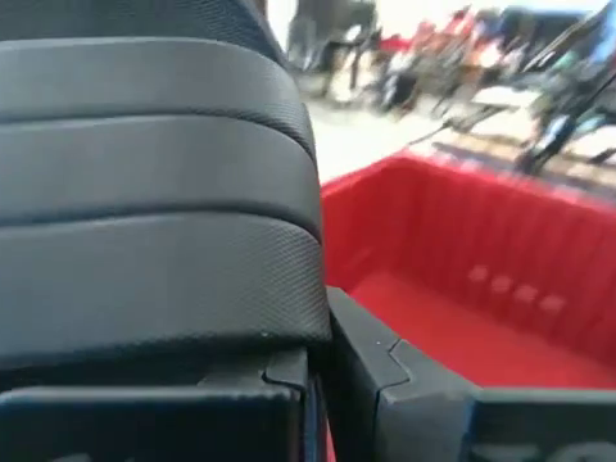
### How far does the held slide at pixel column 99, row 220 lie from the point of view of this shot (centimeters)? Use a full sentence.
The distance between the lens and the held slide at pixel column 99, row 220 is 6.8 cm.

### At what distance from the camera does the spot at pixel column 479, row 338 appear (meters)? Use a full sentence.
The range from the camera to the spot at pixel column 479, row 338 is 0.573 m.

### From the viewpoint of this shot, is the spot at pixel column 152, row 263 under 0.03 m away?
nope

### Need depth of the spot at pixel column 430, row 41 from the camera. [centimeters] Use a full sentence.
The distance between the lens and the spot at pixel column 430, row 41 is 434.6 cm.

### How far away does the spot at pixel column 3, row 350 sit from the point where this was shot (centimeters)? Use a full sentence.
Relative to the camera, the spot at pixel column 3, row 350 sits at a depth of 5.7 cm.

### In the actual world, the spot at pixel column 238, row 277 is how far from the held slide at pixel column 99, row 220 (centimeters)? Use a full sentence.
Taking depth into account, the spot at pixel column 238, row 277 and the held slide at pixel column 99, row 220 are 2.5 cm apart.

